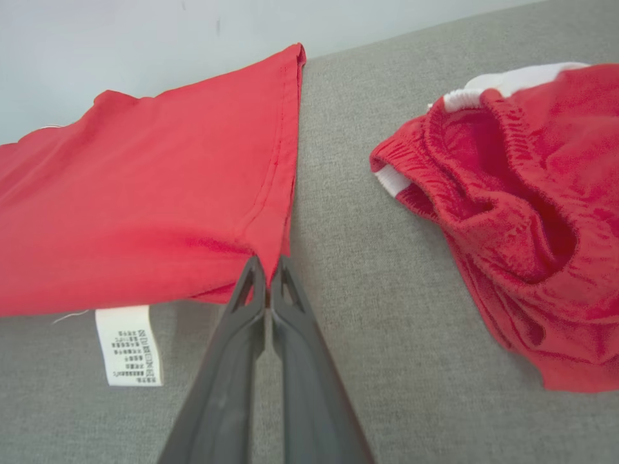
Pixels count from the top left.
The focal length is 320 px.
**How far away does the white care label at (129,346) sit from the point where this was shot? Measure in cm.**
About 11.1 cm

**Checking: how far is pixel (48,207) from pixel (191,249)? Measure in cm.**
About 13.8 cm

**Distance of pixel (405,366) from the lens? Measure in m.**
About 0.141 m

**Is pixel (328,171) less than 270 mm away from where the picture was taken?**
Yes

